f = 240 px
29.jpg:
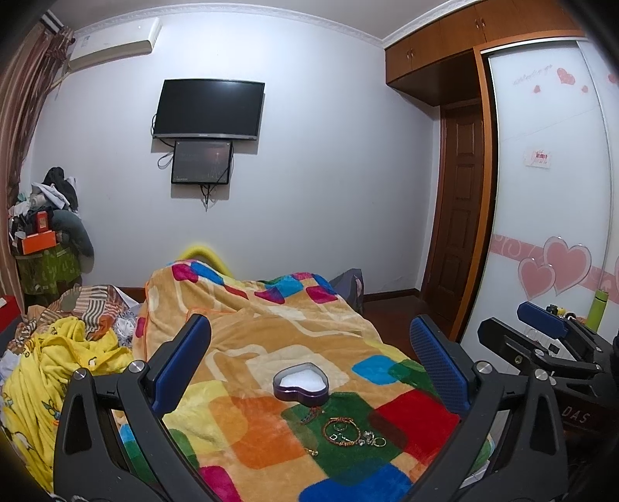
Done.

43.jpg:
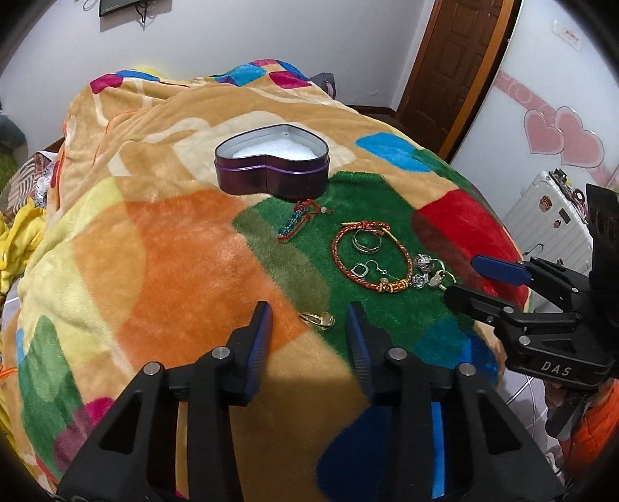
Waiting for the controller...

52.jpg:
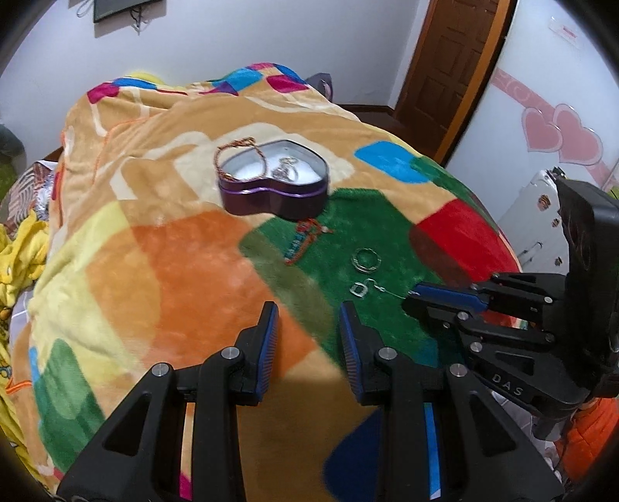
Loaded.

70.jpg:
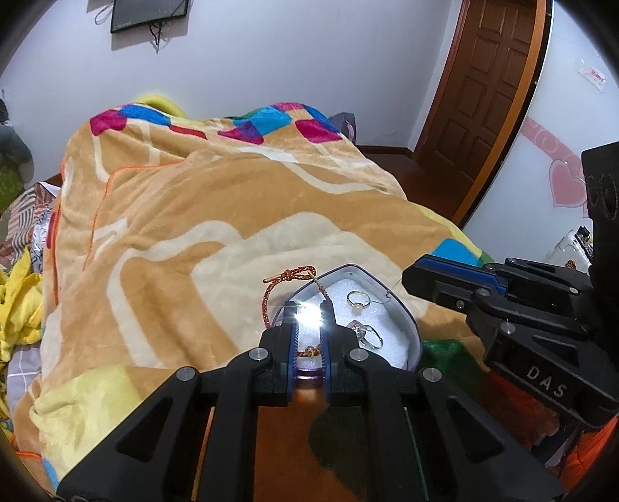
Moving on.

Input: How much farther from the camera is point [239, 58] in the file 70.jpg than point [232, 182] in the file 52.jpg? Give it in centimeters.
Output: 74.2
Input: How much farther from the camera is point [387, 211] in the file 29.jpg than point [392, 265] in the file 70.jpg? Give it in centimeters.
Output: 176.8
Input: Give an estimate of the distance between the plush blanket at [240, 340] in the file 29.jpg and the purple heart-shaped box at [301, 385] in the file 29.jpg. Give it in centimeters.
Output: 19.9
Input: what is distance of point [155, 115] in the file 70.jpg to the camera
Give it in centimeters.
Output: 43.9
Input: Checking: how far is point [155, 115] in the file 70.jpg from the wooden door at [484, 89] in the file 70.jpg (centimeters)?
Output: 197.2
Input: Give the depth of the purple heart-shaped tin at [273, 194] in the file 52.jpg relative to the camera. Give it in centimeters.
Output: 18.9
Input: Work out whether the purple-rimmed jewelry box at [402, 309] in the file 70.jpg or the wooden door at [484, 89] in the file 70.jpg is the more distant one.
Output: wooden door
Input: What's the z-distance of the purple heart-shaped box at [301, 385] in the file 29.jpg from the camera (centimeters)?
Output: 37.9
